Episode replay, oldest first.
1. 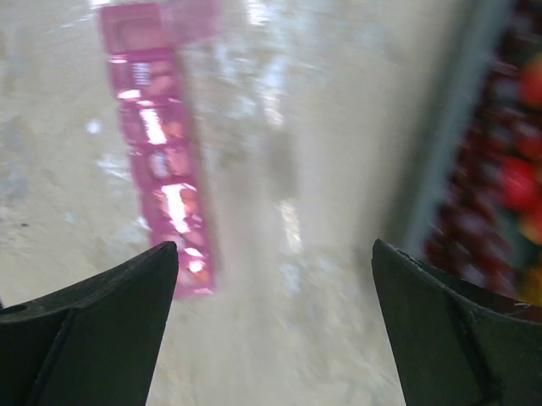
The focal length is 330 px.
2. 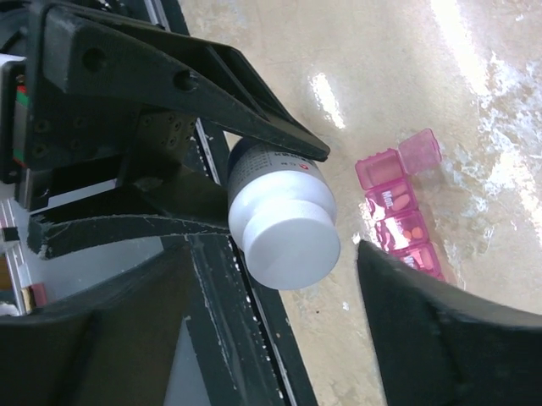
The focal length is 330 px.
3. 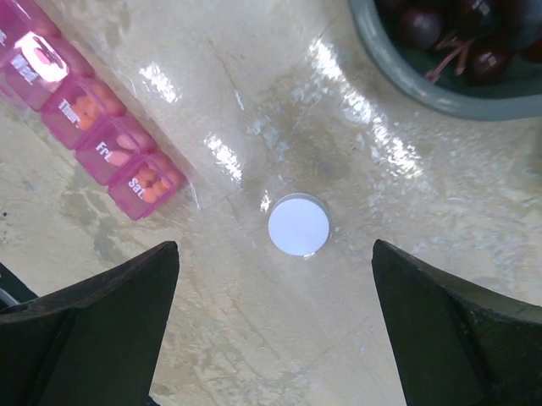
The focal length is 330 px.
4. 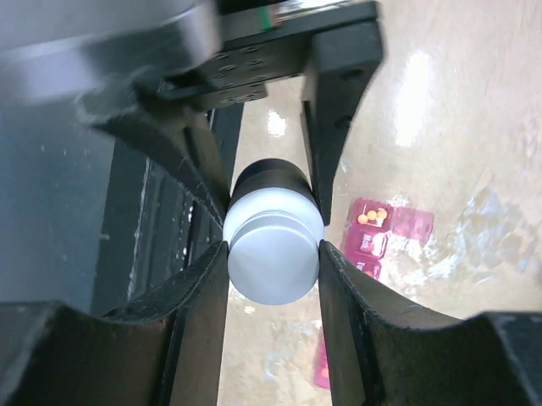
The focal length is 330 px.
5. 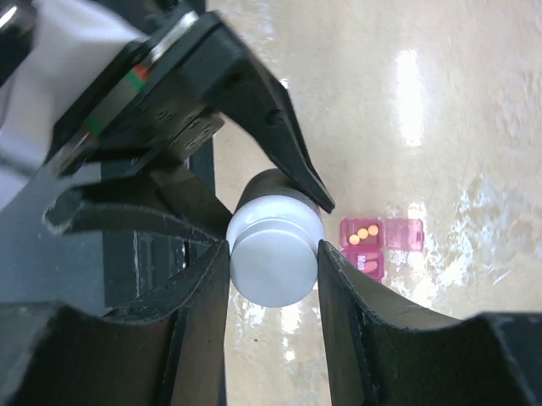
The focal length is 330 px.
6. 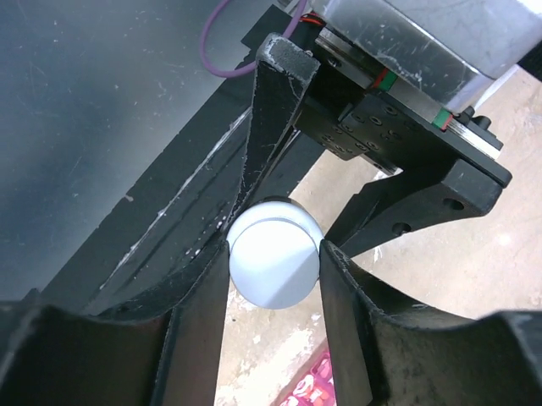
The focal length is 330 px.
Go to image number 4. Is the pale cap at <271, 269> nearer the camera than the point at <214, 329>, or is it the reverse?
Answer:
the point at <214, 329>
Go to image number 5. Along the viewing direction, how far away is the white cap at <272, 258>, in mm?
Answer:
143 mm
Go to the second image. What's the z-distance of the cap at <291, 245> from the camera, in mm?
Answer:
131 mm
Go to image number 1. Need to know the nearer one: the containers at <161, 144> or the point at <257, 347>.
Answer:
the containers at <161, 144>
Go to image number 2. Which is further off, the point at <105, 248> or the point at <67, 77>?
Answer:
the point at <105, 248>
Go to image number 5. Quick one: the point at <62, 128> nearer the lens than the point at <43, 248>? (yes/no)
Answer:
yes
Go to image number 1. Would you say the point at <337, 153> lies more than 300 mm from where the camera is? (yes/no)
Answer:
no
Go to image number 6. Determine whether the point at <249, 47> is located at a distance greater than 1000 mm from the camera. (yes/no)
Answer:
no
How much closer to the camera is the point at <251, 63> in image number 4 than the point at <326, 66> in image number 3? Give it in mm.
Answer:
75 mm
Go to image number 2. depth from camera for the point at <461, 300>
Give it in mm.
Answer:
81 mm
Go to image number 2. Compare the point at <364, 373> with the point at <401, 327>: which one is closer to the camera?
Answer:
the point at <401, 327>
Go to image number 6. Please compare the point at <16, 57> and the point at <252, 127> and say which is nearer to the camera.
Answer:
the point at <252, 127>
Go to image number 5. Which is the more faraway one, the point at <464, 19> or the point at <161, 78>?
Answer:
the point at <464, 19>
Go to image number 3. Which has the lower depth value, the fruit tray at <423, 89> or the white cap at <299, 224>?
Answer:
the fruit tray
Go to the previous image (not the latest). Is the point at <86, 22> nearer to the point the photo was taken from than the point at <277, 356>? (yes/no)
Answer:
yes
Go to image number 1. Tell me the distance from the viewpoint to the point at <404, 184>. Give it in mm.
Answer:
269 mm
